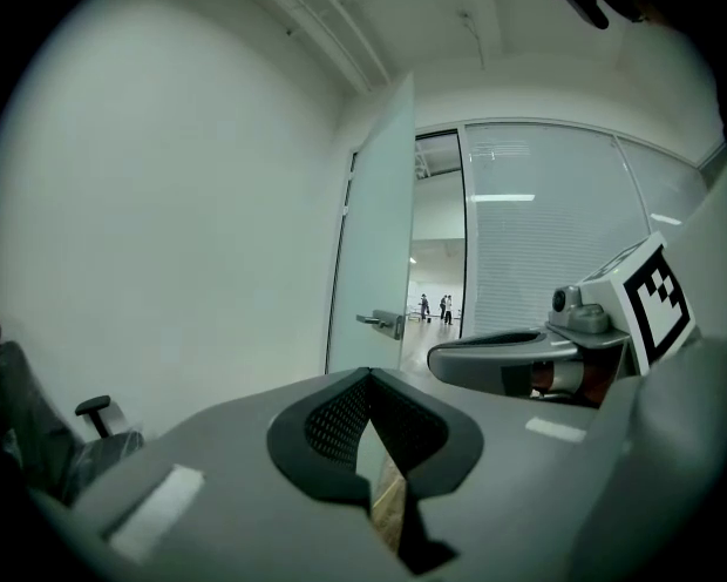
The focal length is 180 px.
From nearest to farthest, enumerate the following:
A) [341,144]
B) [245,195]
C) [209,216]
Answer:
[209,216]
[245,195]
[341,144]

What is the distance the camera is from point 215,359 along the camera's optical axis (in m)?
0.712

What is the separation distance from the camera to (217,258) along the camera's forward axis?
704 millimetres

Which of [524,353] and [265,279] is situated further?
[265,279]

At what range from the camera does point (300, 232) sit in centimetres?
109.8

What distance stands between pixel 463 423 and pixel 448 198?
107.5 centimetres

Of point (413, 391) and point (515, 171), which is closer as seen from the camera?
point (413, 391)

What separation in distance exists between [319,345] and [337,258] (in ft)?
2.005

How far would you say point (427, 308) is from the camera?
0.889 m

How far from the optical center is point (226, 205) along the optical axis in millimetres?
700

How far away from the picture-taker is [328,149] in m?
1.230

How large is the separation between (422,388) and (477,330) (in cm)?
83.4

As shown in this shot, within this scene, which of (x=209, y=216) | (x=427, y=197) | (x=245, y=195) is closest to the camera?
(x=209, y=216)

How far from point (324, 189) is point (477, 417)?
1498mm

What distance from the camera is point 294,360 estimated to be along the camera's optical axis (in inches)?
44.81

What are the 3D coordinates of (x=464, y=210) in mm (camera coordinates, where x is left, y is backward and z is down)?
(-518, -783, -412)

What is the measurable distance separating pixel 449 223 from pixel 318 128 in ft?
4.194

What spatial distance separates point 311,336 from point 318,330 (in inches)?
2.64

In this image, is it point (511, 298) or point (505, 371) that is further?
point (511, 298)

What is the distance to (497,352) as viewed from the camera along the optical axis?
0.297 feet

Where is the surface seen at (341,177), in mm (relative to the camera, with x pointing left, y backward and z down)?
(170, -1214, -868)

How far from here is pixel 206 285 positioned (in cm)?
67.5

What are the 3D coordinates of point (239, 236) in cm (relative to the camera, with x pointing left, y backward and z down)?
(63.5, -78.3, -27.7)
